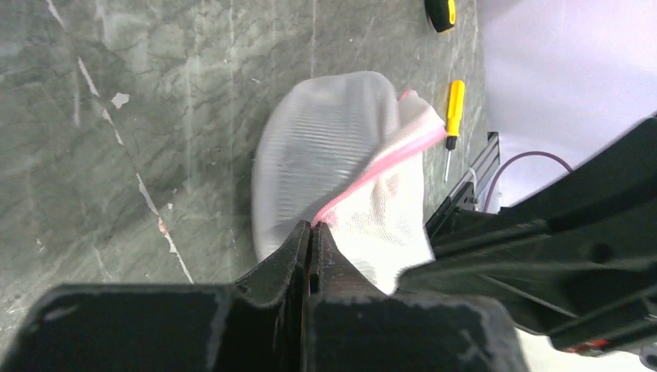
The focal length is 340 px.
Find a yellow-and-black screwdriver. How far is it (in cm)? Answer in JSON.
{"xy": [457, 92], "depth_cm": 47.4}
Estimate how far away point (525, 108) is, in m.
0.634
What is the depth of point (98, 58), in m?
0.156
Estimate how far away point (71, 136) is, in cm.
15.1
